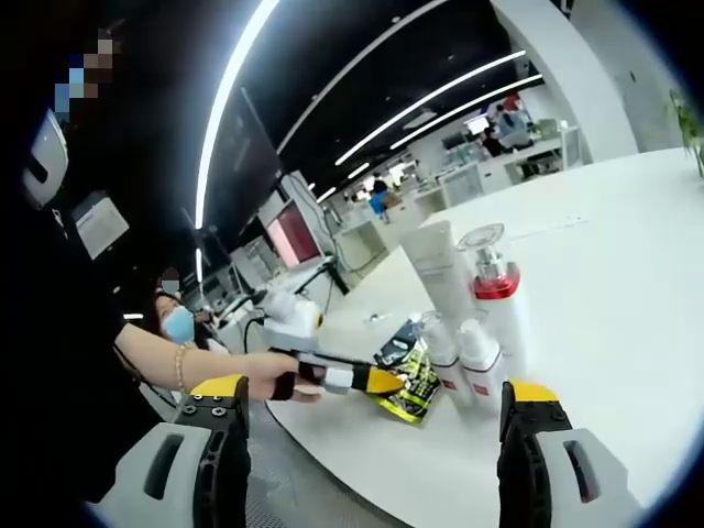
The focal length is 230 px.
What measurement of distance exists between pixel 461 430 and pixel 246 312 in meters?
1.872

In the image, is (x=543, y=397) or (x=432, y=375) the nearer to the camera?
(x=543, y=397)

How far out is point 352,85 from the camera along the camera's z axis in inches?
104.26

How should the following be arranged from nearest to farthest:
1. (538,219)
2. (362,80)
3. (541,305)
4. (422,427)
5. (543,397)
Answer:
(543,397)
(422,427)
(541,305)
(538,219)
(362,80)

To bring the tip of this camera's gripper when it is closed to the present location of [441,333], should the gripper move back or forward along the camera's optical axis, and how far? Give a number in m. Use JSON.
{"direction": "forward", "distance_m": 0.050}

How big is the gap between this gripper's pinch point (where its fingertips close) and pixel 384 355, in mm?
181

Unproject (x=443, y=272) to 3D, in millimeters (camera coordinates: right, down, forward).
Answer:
(67, -2, 192)

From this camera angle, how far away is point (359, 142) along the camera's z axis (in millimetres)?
4651

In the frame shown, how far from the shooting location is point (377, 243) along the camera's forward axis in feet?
12.303

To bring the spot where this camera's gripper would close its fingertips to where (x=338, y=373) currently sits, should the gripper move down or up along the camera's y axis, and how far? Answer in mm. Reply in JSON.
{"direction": "down", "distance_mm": 60}

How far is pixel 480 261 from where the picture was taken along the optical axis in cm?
16.6

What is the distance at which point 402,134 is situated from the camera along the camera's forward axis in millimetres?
4873

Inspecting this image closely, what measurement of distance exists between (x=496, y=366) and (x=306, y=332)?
0.208 m

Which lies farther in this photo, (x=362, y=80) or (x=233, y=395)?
(x=362, y=80)

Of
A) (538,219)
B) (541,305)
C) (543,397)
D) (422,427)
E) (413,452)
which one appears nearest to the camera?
(543,397)

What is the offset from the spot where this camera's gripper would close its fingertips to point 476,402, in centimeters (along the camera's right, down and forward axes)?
(10.0, 7.3, 6.2)

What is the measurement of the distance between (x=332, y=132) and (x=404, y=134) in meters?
1.939

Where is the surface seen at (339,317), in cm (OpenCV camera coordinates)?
(-7.6, 12.2, 64.7)

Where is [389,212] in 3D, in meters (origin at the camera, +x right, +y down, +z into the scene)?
(0.307, -0.795, 2.926)

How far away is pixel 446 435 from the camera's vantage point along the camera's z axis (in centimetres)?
19.0

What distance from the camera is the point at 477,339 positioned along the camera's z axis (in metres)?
0.150

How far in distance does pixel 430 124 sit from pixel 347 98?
2.625m

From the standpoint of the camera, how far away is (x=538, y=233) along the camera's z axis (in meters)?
0.421

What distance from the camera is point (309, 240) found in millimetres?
779

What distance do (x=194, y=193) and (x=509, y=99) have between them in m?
6.530

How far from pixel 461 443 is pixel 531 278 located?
0.289 metres
